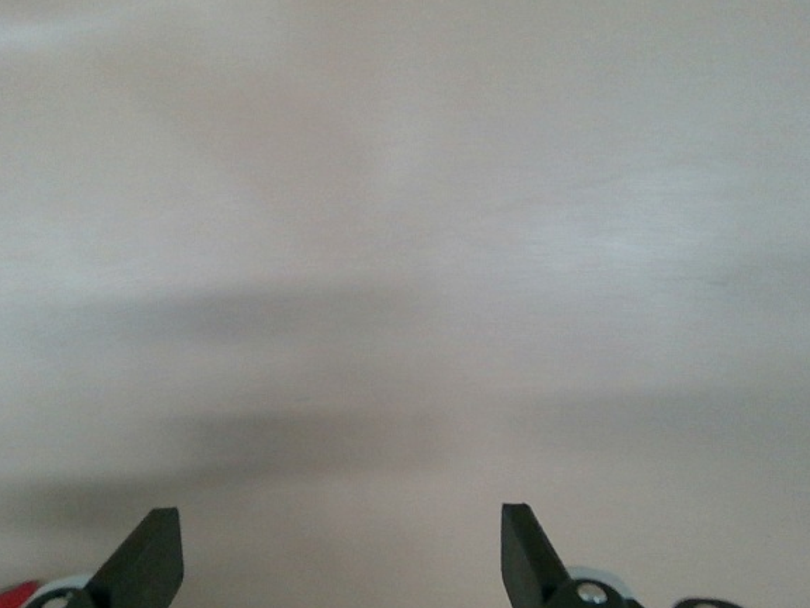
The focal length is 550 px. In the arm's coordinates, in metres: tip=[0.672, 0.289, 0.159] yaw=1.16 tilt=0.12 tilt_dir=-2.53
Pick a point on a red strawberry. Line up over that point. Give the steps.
Red strawberry: pixel (6, 601)
Going straight down, the gripper lands at: (384, 400)
Offset right in the picture ~ -0.239 m
Offset up in the picture ~ -0.126 m
Picture right, in the arm's axes = (cos(yaw), sin(yaw)) = (cos(1.16), sin(1.16)) = (0.399, 0.917)
Picture up, in the arm's axes = (-sin(yaw), cos(yaw)) = (-0.917, 0.399)
Move = offset right * picture right + offset up * picture up = -0.239 * (0.399, 0.917) + (-0.126) * (-0.917, 0.399) = (0.020, -0.269) m
Target = tip + move = (0.672, 0.289) + (0.020, -0.269) = (0.692, 0.020) m
Distance to move = sqrt(0.020**2 + (-0.269)**2) = 0.270 m
Lined up already (within 0.02 m)? 0.270 >= 0.02, so no
